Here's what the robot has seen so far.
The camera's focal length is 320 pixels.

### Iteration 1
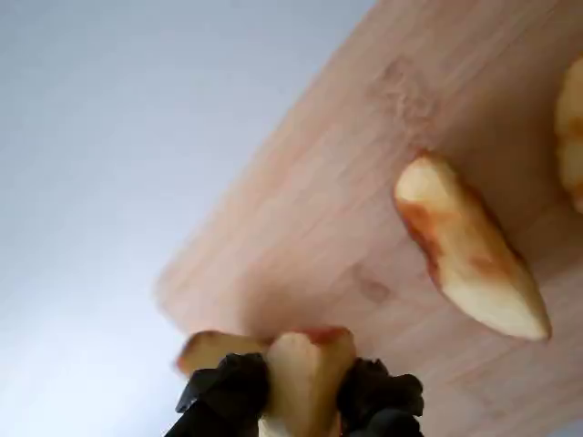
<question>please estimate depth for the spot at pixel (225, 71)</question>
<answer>6.1 inches</answer>
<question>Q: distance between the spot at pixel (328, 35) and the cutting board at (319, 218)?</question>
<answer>3.1 inches</answer>
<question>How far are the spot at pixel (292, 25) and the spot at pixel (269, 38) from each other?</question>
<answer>0.5 inches</answer>

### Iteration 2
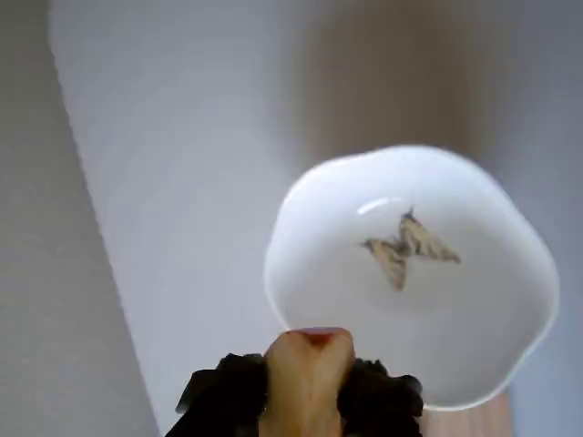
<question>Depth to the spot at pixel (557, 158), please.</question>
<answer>6.3 inches</answer>

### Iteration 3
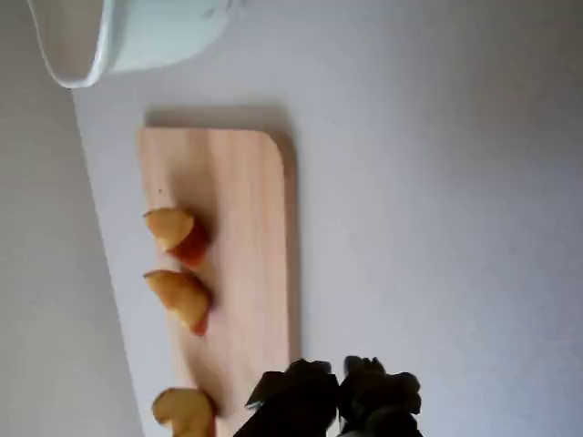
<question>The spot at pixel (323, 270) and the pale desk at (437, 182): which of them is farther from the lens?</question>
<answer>the spot at pixel (323, 270)</answer>
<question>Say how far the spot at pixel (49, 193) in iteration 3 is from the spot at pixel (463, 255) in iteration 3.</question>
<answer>15.8 inches</answer>
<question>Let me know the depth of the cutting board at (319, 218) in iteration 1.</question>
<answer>6.2 inches</answer>
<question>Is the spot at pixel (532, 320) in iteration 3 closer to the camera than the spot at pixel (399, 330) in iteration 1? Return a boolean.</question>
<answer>true</answer>
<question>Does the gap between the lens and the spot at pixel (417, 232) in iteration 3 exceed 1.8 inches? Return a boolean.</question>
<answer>true</answer>
